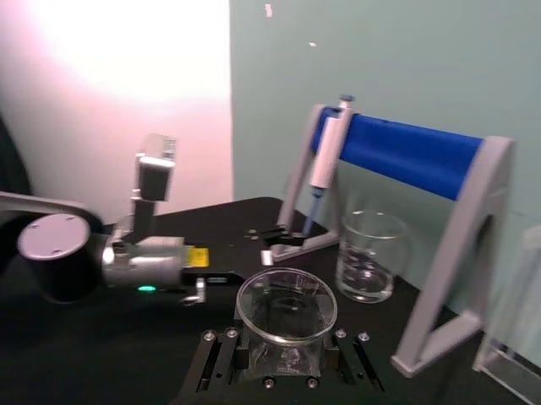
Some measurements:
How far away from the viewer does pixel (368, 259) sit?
47.7 cm

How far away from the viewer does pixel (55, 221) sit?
32.5 cm

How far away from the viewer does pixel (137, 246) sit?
34.0 cm

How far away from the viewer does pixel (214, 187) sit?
113.4 cm

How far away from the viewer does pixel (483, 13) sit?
39.2 cm

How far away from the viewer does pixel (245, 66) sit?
92.3 cm

